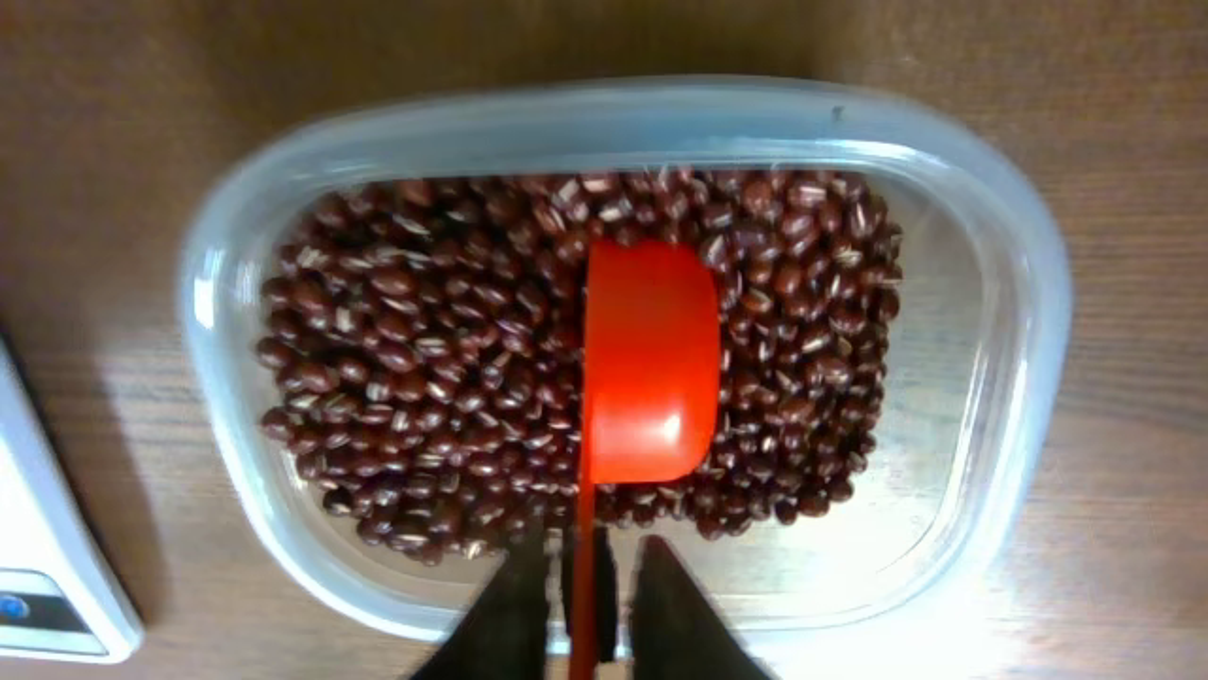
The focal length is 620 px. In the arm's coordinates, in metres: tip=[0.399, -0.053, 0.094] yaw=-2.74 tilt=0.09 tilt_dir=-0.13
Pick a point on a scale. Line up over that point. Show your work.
Scale: pixel (68, 620)
Going straight down, the gripper lands at: (609, 459)
Gap right in the picture ≈ -0.218 m
Gap up in the picture ≈ -0.129 m
Picture right, in the arm's axes = (cos(yaw), sin(yaw)) = (cos(-2.74), sin(-2.74)) = (-0.920, -0.391)
Picture up, in the arm's axes = (-sin(yaw), cos(yaw)) = (0.391, -0.920)
Move = gap right × picture right + gap up × picture up = -0.218 × (-0.920, -0.391) + (-0.129) × (0.391, -0.920) = (0.150, 0.204) m
Goal = tip + move = (0.399, -0.053) + (0.150, 0.204) = (0.549, 0.151) m
Length of the move = √(0.150² + 0.204²) = 0.253 m
Lined up to begin with (within 0.02 m)? 0.253 ≥ 0.02, so no
